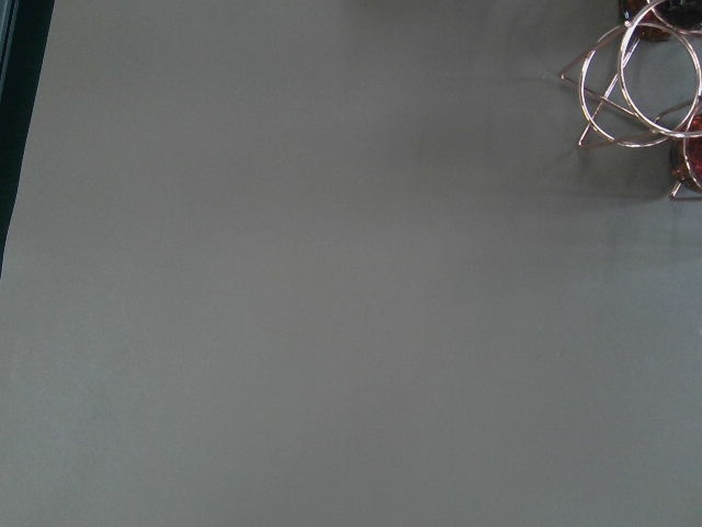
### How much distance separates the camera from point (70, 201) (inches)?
18.7 inches

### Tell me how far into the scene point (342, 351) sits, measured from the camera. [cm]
48.1 centimetres

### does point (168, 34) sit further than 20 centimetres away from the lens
yep

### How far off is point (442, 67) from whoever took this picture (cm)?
44.8 centimetres

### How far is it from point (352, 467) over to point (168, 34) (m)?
0.435 metres

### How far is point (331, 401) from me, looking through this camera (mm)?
487 millimetres

